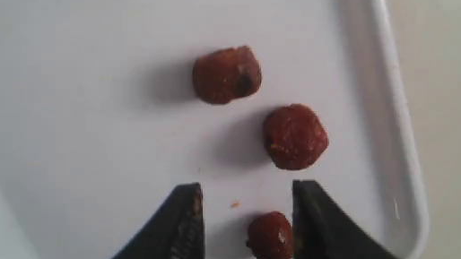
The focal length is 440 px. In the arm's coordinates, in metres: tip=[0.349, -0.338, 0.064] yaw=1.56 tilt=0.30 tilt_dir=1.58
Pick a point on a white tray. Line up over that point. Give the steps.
White tray: at (90, 5)
Going straight down, the gripper lands at: (192, 112)
Error right in the picture ≈ -0.036 m
Error up in the picture ≈ 0.046 m
Picture right, in the arm's axes = (cos(yaw), sin(yaw)) = (cos(1.56), sin(1.56)) = (0.011, 1.000)
Picture up, in the arm's axes = (-sin(yaw), cos(yaw)) = (-1.000, 0.011)
Move = error right × picture right + error up × picture up = -0.036 × (0.011, 1.000) + 0.046 × (-1.000, 0.011) = (-0.046, -0.035) m
Target = tip + move = (0.349, -0.338) + (-0.046, -0.035) = (0.303, -0.373) m
Length of the move = √((-0.046)² + (-0.035)²) = 0.058 m
Lined up to begin with (within 0.02 m)? 0.058 ≥ 0.02, so no
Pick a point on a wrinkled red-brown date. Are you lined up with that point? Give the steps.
Wrinkled red-brown date: at (294, 133)
Going straight down, the gripper lands at: (192, 112)
Error right in the picture ≈ 0.037 m
Error up in the picture ≈ -0.005 m
Picture right, in the arm's axes = (cos(yaw), sin(yaw)) = (cos(1.56), sin(1.56)) = (0.011, 1.000)
Picture up, in the arm's axes = (-sin(yaw), cos(yaw)) = (-1.000, 0.011)
Move = error right × picture right + error up × picture up = 0.037 × (0.011, 1.000) + (-0.005) × (-1.000, 0.011) = (0.005, 0.037) m
Target = tip + move = (0.349, -0.338) + (0.005, 0.037) = (0.354, -0.301) m
Length of the move = √(0.005² + 0.037²) = 0.037 m
Lined up (within 0.02 m)? 0.037 ≥ 0.02, so no
